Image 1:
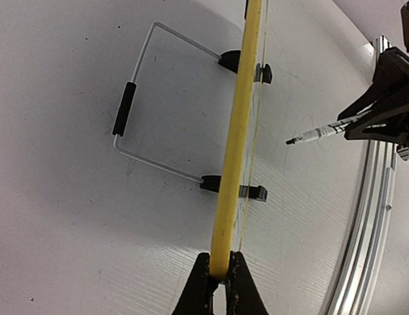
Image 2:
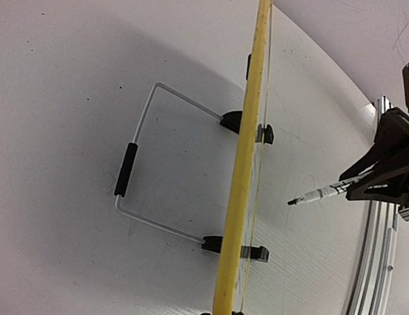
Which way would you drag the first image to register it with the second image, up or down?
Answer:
Down
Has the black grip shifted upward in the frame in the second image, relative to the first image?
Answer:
No
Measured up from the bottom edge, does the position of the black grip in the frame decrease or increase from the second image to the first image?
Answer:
Increase
